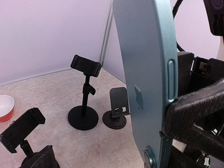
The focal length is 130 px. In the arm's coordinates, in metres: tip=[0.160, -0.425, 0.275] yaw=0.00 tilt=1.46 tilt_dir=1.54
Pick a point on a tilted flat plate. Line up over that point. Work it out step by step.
Tilted flat plate: pixel (116, 111)
Where the gripper would land: (108, 152)
Gap right in the image: about 0.074 m
Gap up in the image: about 0.272 m
Image right, in the arm's axes = (cos(yaw), sin(yaw)) = (cos(0.00), sin(0.00)) = (1.000, 0.000)
Image up, in the arm's axes = (-sin(yaw), cos(yaw)) = (0.000, 1.000)
Move = gap right * image right + gap up * image up = 0.074 * (1.000, 0.000) + 0.272 * (0.000, 1.000) = (0.074, 0.272) m
Goal = tip + move = (0.160, -0.425) + (0.074, 0.272) = (0.234, -0.153) m
Distance to move = sqrt(0.074^2 + 0.272^2) = 0.282 m
Already lined up (within 0.02 m)? 0.282 >= 0.02, so no
